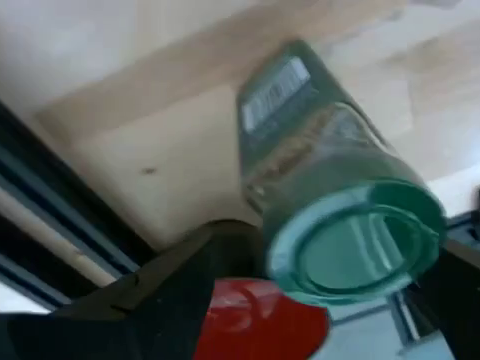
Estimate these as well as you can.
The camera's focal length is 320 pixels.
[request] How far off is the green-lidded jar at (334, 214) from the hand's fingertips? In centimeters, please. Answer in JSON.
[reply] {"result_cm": 4}
